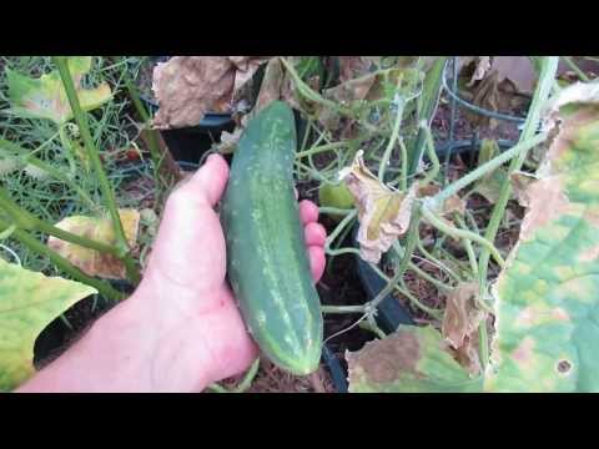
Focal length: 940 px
Q: Nearer to camera: the withered leaf at (199, 87), or the cucumber at (271, 246)?
A: The cucumber
Q: Relative to the camera, is the green leaf at (408, 364) nearer than the small green fruit at (336, 197)?
A: Yes
Q: Estimate depth: pixel (513, 307).
A: 54.1 centimeters
Q: What distance is pixel (227, 258) from the camera at?
A: 83.0 centimeters
